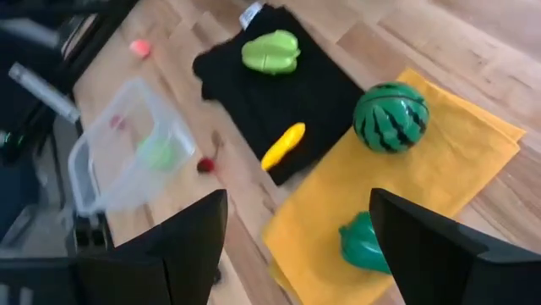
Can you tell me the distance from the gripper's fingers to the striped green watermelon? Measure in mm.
142 mm.
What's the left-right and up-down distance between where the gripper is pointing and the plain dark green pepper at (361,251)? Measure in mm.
Right: 59 mm and down: 99 mm.
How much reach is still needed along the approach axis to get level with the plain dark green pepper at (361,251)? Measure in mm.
86 mm.
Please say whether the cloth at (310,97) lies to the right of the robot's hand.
Yes.
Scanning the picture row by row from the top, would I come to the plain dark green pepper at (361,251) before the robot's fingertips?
No.
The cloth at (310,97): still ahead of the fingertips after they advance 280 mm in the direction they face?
No.
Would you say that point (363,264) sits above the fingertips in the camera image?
No.
